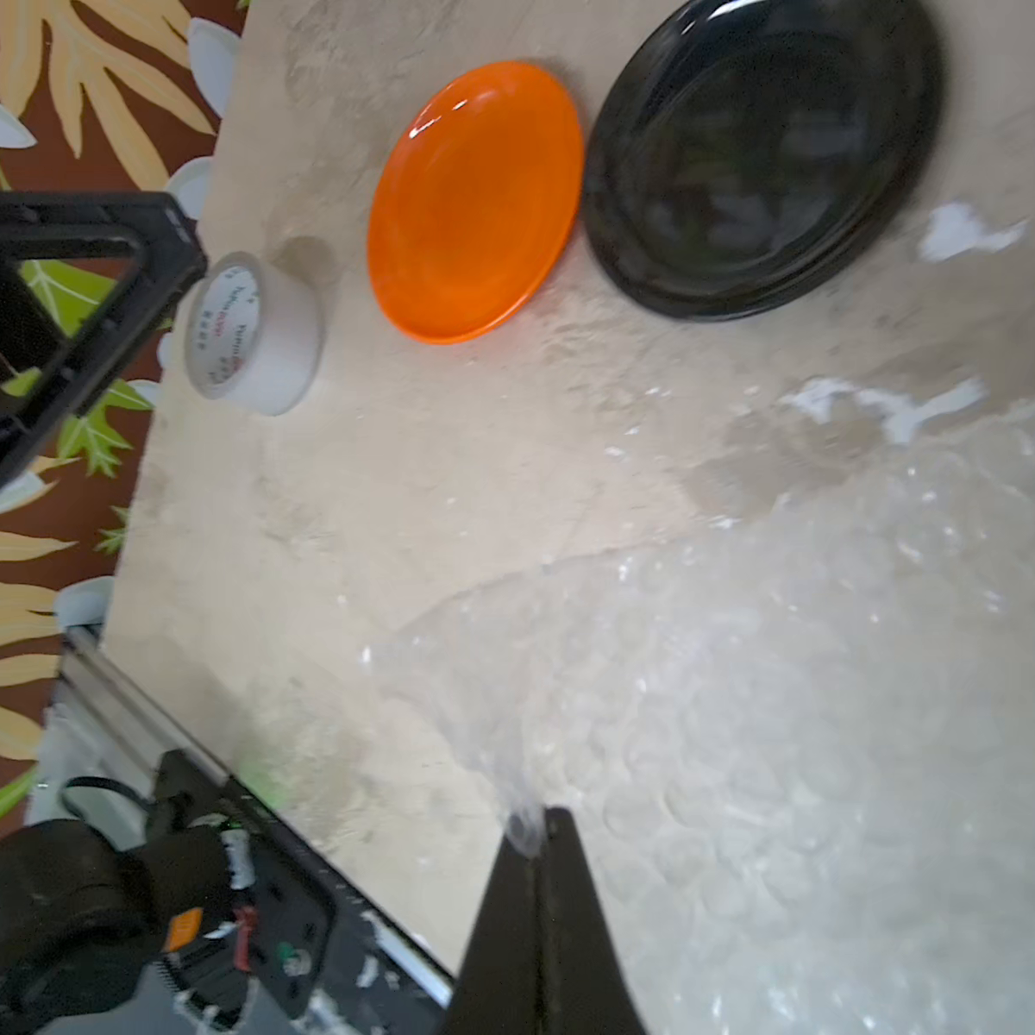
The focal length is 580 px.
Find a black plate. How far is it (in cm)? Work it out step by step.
Position in the image: (774, 105)
Edge pixels: (586, 159), (925, 159)
Size in pixels = 925 - 586 = 339 px
Actual size ≈ 14.8 cm
Distance = focal length * actual size / size in pixels = 580 * 14.8 / 339 = 25.3 cm
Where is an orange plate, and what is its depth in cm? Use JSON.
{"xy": [480, 181], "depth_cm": 34.5}
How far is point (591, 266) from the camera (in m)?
0.31
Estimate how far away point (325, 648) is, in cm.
37.9
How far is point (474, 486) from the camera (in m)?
0.33
